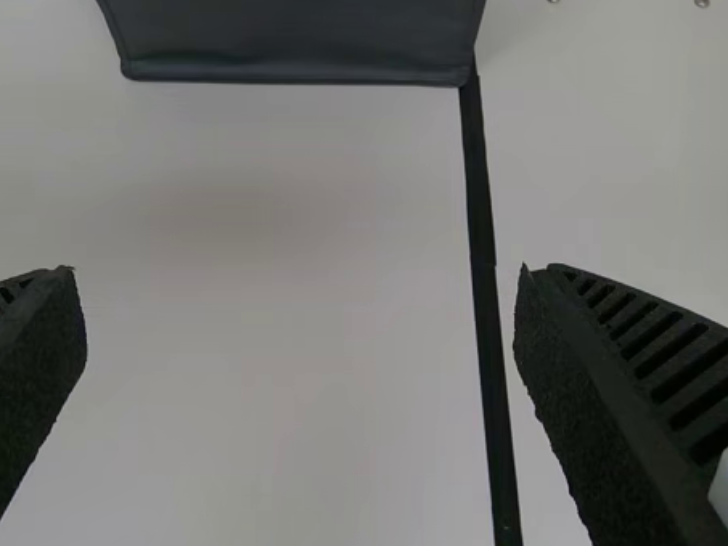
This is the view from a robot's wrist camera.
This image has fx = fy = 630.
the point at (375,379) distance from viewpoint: 43 cm
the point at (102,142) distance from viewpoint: 49 cm
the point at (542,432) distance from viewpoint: 42 cm
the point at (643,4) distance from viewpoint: 57 cm
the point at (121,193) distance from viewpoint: 48 cm
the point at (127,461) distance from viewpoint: 40 cm
